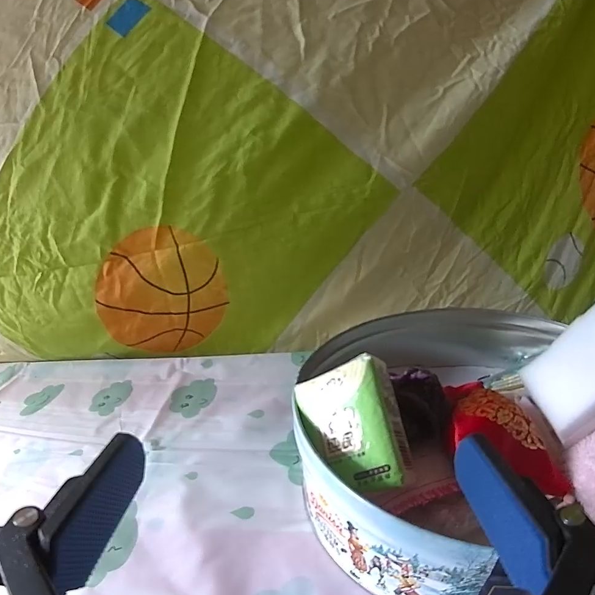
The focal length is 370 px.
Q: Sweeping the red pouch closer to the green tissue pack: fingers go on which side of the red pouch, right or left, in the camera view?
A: right
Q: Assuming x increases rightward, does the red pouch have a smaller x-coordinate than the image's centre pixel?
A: no
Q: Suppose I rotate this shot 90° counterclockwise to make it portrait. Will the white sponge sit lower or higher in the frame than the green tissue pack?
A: higher
